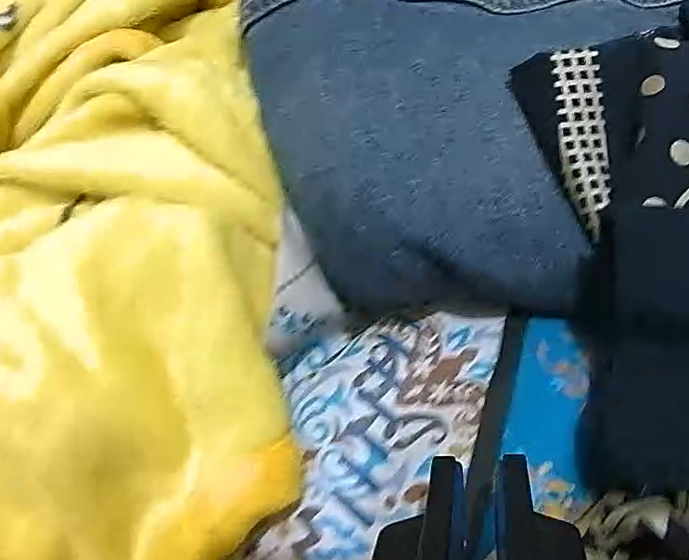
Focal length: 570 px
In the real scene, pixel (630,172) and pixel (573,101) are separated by 0.029 m, point to point.
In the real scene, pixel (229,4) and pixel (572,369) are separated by 0.227 m, point to point.
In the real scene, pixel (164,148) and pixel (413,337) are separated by 0.104 m, point to point.
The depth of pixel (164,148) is 0.183 m.
